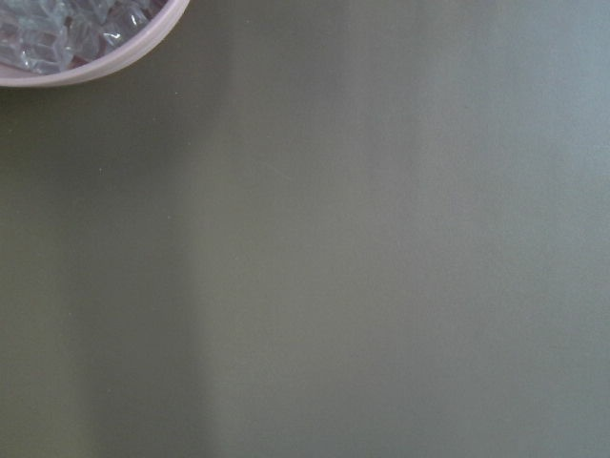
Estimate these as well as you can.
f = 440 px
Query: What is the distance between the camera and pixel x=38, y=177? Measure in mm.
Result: 317
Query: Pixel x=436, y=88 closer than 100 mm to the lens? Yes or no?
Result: no
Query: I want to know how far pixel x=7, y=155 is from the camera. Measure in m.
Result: 0.313
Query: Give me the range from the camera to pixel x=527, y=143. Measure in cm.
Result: 34.4
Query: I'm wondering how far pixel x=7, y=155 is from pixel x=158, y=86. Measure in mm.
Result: 118
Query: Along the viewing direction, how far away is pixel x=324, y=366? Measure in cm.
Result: 35.1
